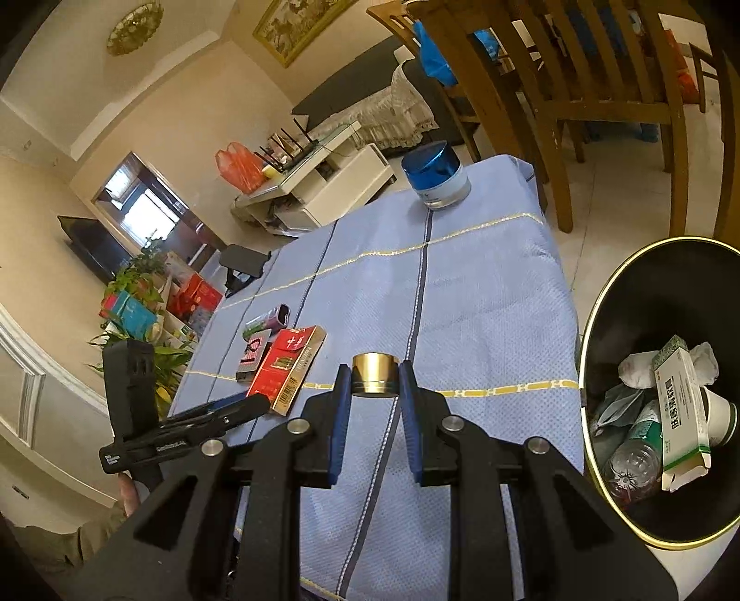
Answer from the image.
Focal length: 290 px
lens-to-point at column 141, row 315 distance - 835 millimeters.
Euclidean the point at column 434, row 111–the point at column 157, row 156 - 3262 millimeters.
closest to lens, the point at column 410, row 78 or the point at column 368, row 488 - The point at column 368, row 488.
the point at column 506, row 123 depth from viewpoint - 590 millimeters.
